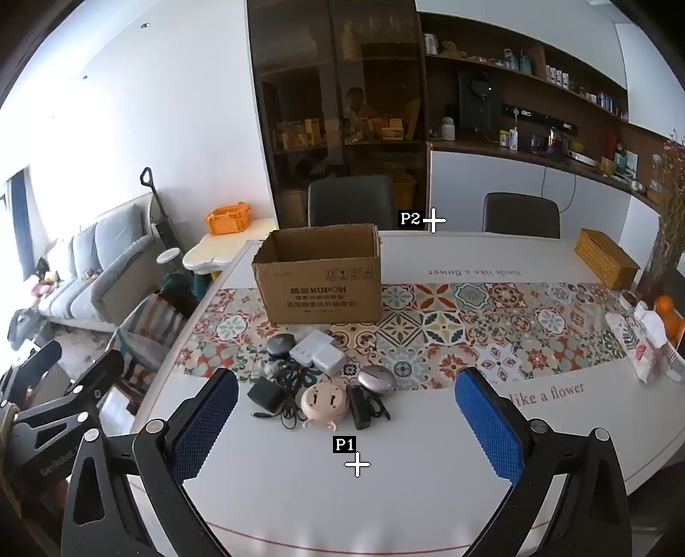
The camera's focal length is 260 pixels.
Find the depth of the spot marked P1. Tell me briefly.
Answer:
Around 31.0 centimeters.
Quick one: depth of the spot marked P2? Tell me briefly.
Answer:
Maybe 126.0 centimeters.
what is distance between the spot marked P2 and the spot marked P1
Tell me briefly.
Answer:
Roughly 121.0 centimeters.
